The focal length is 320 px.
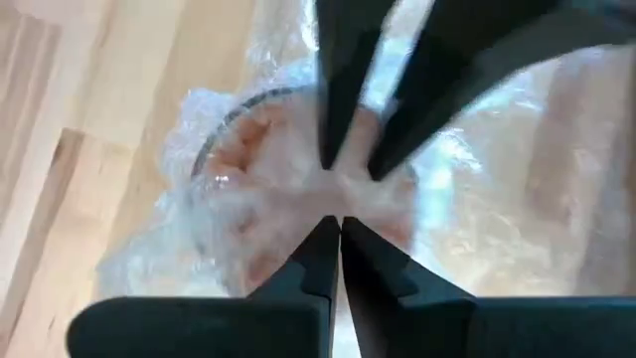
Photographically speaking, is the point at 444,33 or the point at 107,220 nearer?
the point at 444,33

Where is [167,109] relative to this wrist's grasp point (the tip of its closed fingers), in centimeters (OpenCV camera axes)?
(-10.4, -6.2, 8.9)

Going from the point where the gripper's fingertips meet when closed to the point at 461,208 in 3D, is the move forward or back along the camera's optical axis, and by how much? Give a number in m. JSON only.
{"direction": "forward", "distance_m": 0.114}

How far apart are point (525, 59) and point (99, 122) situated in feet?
0.709

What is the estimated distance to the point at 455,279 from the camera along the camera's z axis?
224 millimetres

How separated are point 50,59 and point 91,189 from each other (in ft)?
0.264

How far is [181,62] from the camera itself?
7.81 inches

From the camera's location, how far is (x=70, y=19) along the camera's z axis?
190 mm

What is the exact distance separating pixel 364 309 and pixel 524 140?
0.212m

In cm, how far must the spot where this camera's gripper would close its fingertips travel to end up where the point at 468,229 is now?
15.0

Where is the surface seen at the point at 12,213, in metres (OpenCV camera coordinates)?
(-0.181, 0.019, 0.188)

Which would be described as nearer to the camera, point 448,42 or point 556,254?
point 448,42

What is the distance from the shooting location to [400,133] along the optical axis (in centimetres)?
10.1

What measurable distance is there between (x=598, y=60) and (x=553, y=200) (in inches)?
4.34

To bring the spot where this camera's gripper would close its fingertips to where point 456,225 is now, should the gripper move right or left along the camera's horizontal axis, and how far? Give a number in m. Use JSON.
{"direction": "right", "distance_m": 0.085}

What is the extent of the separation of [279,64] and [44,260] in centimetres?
18.6

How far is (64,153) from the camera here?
19.1 centimetres

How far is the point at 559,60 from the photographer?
233mm

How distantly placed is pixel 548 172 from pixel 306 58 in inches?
7.52

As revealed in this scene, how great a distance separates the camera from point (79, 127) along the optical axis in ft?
0.629

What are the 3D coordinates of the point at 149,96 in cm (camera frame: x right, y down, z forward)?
(-10.4, -5.1, 19.6)

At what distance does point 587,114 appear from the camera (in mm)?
236

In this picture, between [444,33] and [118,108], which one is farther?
[118,108]

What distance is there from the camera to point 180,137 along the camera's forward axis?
0.199 meters

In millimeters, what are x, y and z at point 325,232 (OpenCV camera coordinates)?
(2, 14, 90)
